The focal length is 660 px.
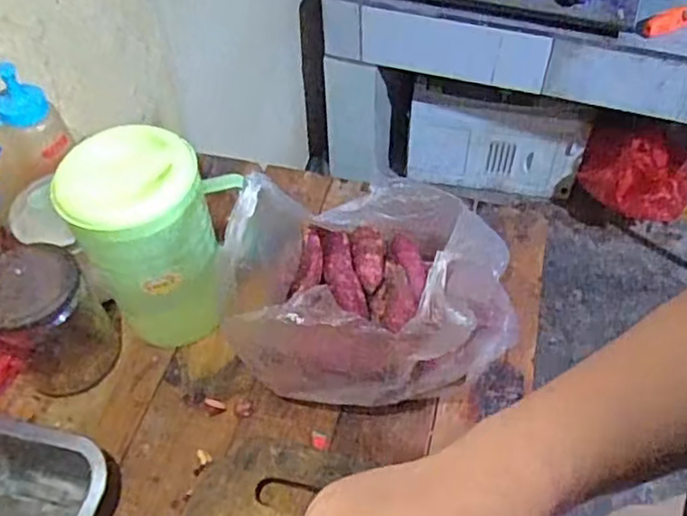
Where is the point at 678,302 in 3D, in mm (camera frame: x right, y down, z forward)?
(191, 25, 366)

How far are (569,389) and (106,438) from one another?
0.450 metres

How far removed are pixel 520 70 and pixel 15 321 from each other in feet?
3.613

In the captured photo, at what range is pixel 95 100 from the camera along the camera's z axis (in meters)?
0.823

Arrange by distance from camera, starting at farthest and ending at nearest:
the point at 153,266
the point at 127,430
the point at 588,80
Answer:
1. the point at 588,80
2. the point at 127,430
3. the point at 153,266

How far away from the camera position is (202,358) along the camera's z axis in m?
0.660

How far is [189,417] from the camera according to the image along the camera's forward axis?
0.628 meters

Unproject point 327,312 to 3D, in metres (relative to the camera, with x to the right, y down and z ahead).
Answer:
(-0.011, 0.041, 0.525)

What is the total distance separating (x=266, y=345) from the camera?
56.2 centimetres

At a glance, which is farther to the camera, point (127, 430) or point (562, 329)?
point (562, 329)

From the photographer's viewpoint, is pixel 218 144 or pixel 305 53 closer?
pixel 305 53

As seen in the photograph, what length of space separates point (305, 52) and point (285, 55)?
0.047 m

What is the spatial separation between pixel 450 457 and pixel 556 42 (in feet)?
3.852

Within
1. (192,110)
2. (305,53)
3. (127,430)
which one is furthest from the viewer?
(192,110)

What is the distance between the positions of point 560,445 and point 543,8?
3.667 ft

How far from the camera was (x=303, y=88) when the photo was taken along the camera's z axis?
4.985 feet

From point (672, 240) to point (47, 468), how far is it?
1579 millimetres

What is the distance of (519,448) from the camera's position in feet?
0.912

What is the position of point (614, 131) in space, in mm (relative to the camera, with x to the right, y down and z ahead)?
(635, -296, 1485)

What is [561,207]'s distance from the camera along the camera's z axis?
174.3 centimetres

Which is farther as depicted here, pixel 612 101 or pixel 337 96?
pixel 337 96

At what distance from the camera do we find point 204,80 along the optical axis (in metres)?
1.506

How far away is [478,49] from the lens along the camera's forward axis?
1311 mm
